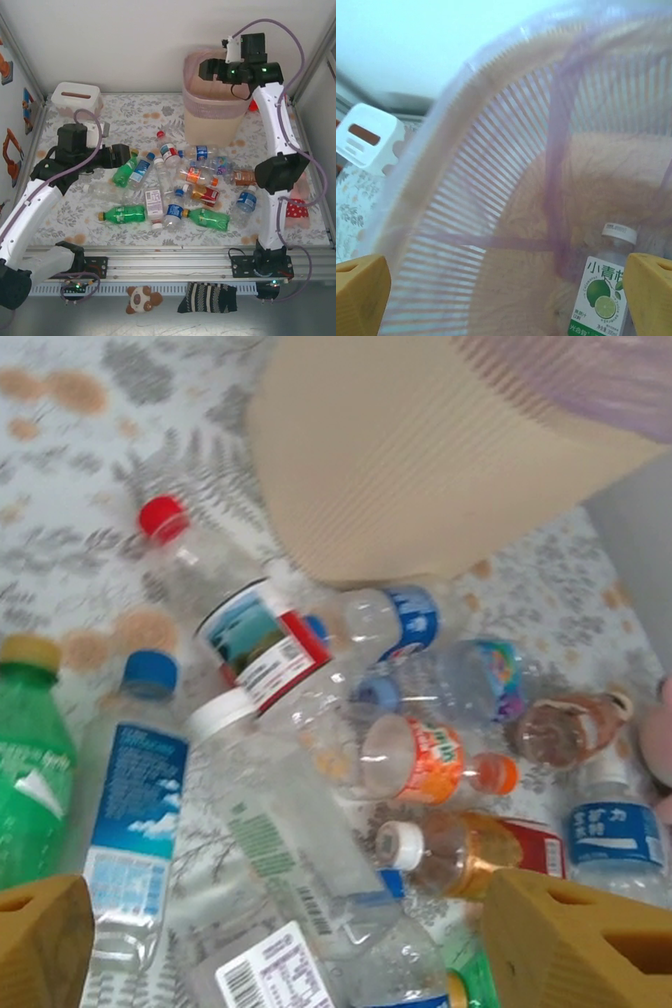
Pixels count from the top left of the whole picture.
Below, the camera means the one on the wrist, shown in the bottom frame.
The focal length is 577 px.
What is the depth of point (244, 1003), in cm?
27.8
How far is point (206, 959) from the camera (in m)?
0.315
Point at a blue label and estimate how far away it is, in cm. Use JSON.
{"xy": [131, 826], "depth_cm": 26.5}
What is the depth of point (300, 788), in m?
0.319
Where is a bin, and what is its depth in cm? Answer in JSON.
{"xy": [428, 467], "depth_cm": 33.8}
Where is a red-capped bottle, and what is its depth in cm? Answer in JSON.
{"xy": [246, 628], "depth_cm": 33.8}
